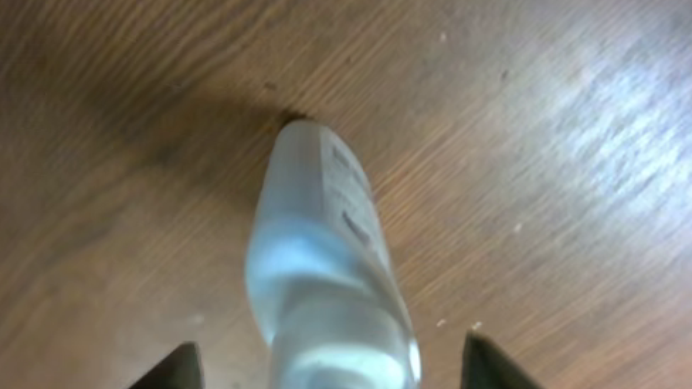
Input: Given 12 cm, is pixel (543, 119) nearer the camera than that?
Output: no
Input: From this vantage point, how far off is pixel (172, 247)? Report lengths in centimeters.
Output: 20.2 cm
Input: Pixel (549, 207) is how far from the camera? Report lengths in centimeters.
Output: 20.5 cm
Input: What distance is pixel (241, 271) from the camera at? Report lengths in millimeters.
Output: 209 mm
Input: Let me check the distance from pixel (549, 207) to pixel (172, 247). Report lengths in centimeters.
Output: 16.7 cm
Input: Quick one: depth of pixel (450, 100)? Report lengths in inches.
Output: 7.2 in
